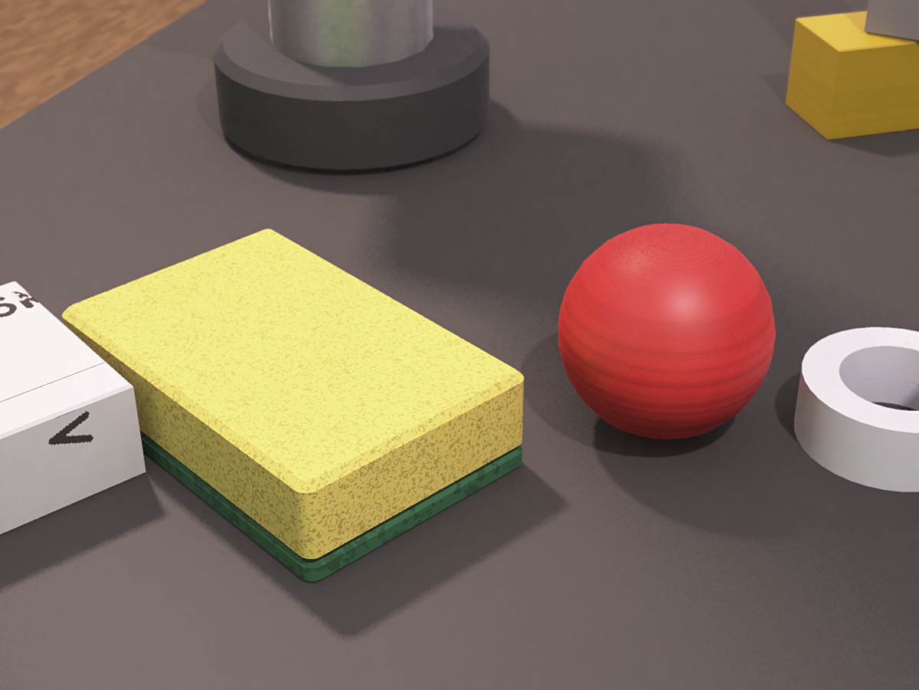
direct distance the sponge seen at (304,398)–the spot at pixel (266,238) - 9 centimetres
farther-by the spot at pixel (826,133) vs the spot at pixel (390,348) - 18 centimetres
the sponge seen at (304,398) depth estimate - 37 centimetres
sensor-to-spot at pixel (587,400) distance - 40 centimetres
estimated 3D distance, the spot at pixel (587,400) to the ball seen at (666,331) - 4 centimetres
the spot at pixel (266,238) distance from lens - 45 centimetres
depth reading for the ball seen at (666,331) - 37 centimetres
